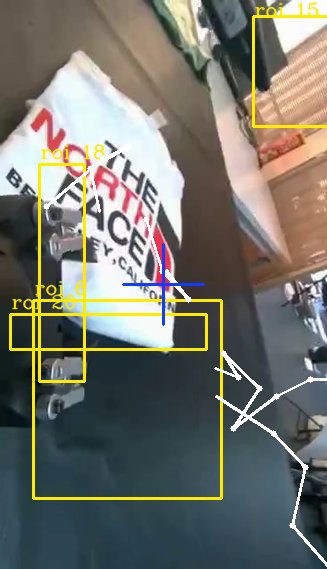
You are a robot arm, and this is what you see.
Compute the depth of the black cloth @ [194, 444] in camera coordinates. 0.304m
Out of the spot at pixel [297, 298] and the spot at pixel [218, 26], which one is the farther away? the spot at pixel [297, 298]
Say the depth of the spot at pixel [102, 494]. 0.202m
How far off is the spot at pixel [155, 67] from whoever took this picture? 0.616m
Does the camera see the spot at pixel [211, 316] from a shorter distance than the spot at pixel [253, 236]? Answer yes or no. yes
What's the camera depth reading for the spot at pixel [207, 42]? 1.245m
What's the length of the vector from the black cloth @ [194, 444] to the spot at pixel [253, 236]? 0.849m
